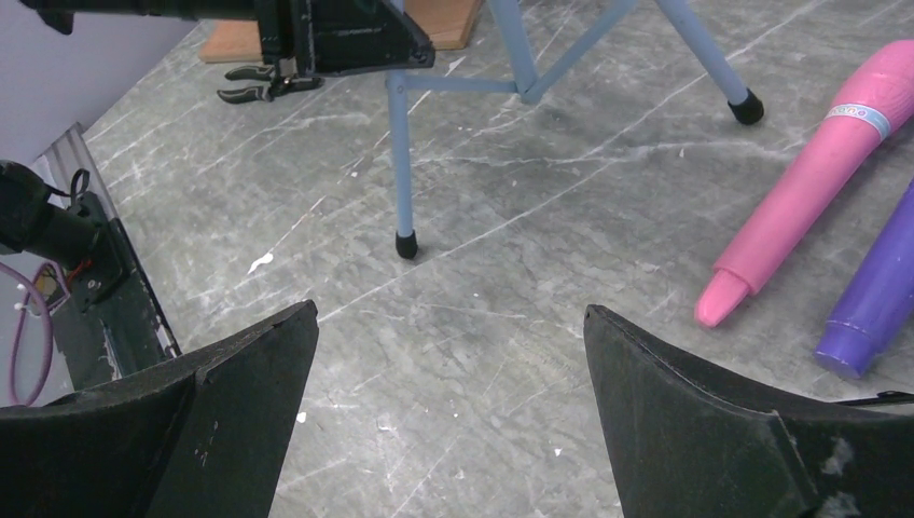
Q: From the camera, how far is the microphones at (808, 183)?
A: Looks like 302 millimeters.
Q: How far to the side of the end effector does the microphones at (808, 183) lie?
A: Close to 230 millimeters right.
